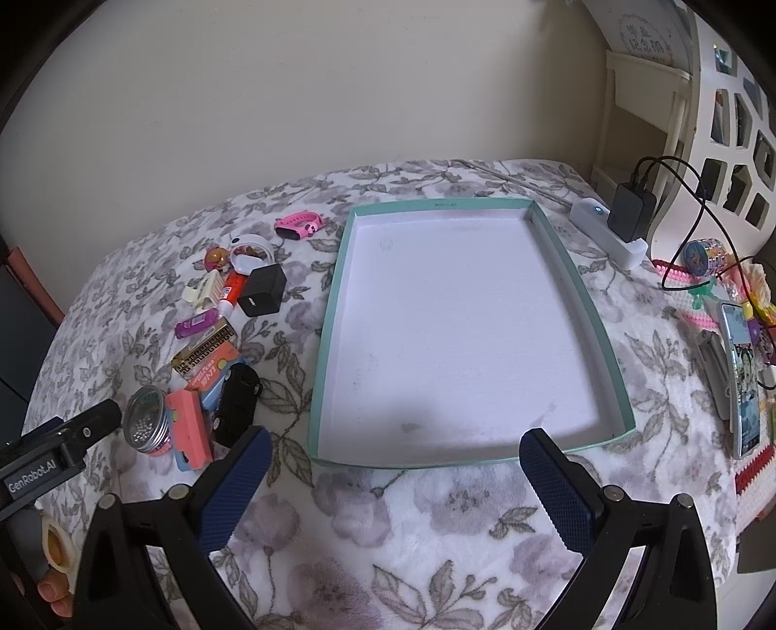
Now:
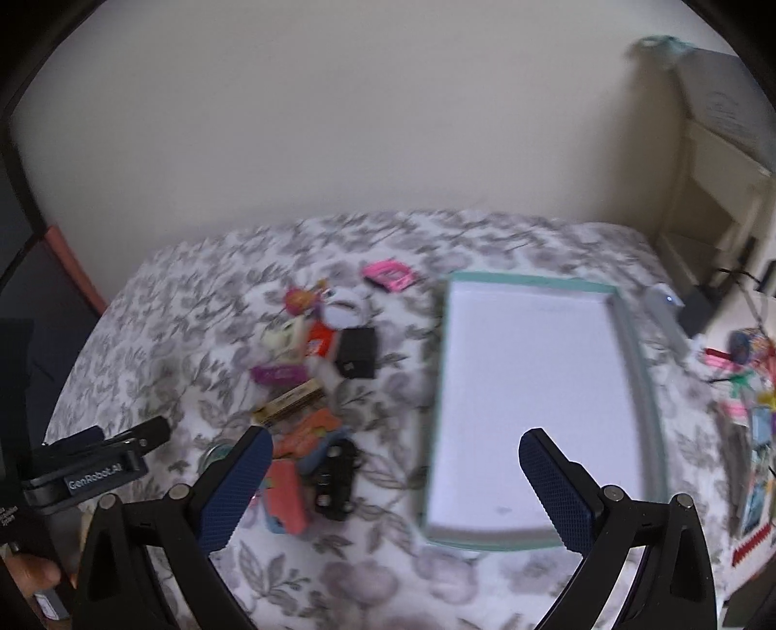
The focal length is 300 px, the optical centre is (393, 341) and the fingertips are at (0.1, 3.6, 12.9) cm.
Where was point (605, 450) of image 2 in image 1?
[536, 360]
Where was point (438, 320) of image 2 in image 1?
[338, 251]
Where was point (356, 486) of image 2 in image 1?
[256, 415]
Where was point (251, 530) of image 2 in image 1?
[168, 475]
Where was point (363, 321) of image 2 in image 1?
[271, 263]
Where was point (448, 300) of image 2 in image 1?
[348, 230]
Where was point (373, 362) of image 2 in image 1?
[278, 297]
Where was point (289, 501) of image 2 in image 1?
[193, 434]
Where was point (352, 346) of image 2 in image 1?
[252, 281]
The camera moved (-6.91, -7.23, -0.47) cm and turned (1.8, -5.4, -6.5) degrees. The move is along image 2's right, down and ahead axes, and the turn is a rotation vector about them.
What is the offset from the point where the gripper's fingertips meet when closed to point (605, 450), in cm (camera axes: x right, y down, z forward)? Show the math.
In image 1: (536, 360)
Lens distortion: too large to triangulate
Depth: about 22.1 cm
Right of the camera: about 20.4 cm
Down from the camera: about 10.5 cm
From the fingertips = (right, down, depth) - fingertips = (20.4, 10.5, 22.1) - (0.1, 3.6, 12.9) = (20.3, 6.9, 9.2) cm
Is that point where the fingertips would close? no
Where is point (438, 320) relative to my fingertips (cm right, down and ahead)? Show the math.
In image 1: (338, 251)
Lens distortion: small
With the camera's turn undone = (338, 251) rotated by (-1.8, 5.4, 6.5) degrees = (377, 258)
Shift in y = 258 - 320 = -62 px
Pixels from centre = 258 - 341 = -83 px
Depth = (focal length * move down - pixels from centre * move ahead) / shift = (300 * (-7.23) - (-83) * (-0.47)) / (-62) = (-2169 - 39.01) / (-62) = -2208.01 / (-62) = 35.6 cm
Right of the camera = (x - centre x) * depth / focal length = (438 - 393) * 35.6 / 300 = 5.3 cm
Down from the camera = (y - centre y) * depth / focal length = (320 - 341) * 35.6 / 300 = -2.5 cm
From the fingertips = (right, down, depth) - fingertips = (5.3, -2.5, 35.6) - (0.1, 3.6, 12.9) = (5.2, -6.1, 22.7) cm
Is that point where the fingertips would close? no
